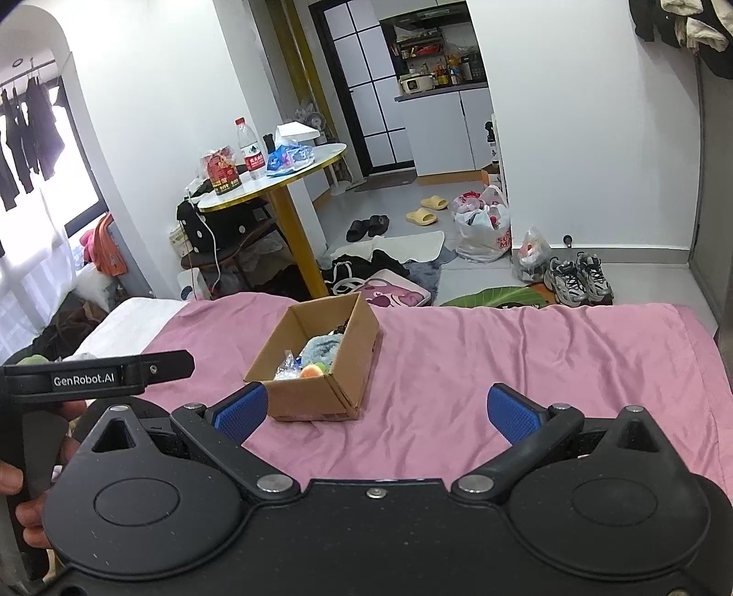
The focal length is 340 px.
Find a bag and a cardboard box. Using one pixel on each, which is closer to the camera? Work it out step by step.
Bag: pixel (484, 228), depth ≈ 137.3 cm
Cardboard box: pixel (334, 396), depth ≈ 42.8 cm
Compare the depths: 42.8 < 137.3
Closer: cardboard box
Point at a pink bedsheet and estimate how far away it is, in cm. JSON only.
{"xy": [601, 359], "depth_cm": 40.0}
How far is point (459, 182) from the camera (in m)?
2.447
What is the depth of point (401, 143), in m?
2.884
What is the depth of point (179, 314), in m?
0.889
